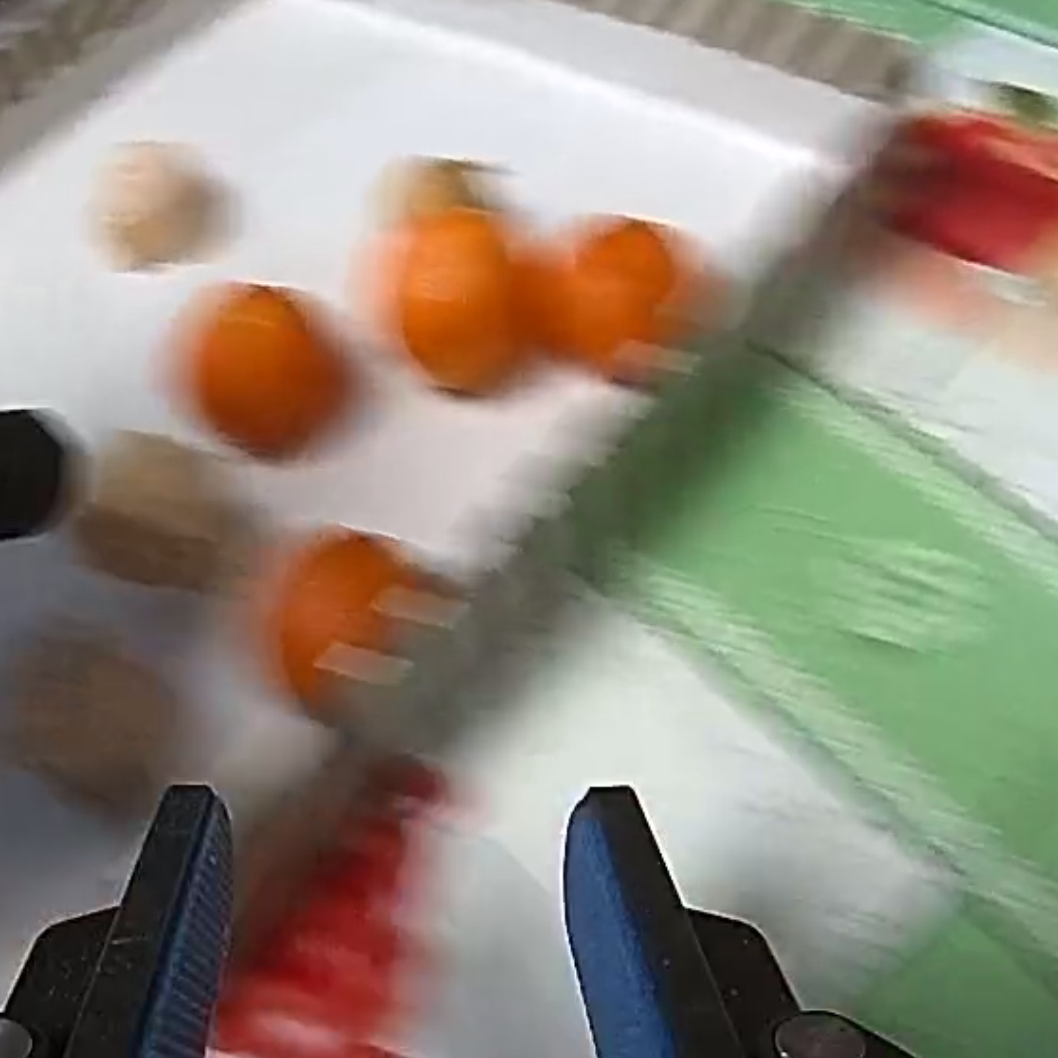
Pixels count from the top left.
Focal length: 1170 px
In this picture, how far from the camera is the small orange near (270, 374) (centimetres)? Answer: 20.7
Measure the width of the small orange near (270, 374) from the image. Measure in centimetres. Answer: 2.8
